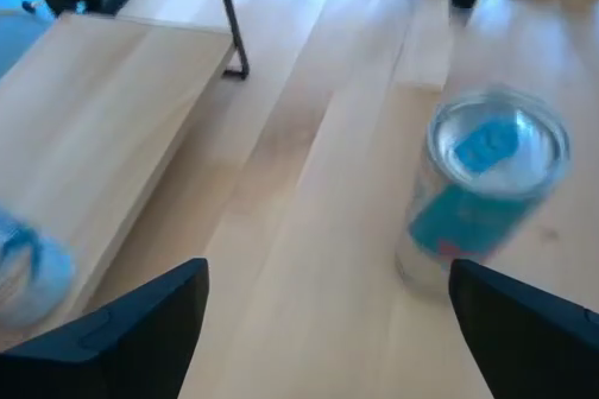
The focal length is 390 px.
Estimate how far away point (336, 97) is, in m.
0.345
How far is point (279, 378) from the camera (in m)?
0.236
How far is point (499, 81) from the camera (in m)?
0.331
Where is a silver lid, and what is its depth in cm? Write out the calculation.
Location: (524, 173)
Edge pixels: (428, 136), (568, 148)
Apparent span = √((568 - 428)² + (148 - 136)²) = 141 px
True span ≈ 5.2 cm
Distance = focal length × true span / apparent span = 390 × 5.2 / 141 = 14.4 cm
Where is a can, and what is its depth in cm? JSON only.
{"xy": [496, 147], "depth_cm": 14.7}
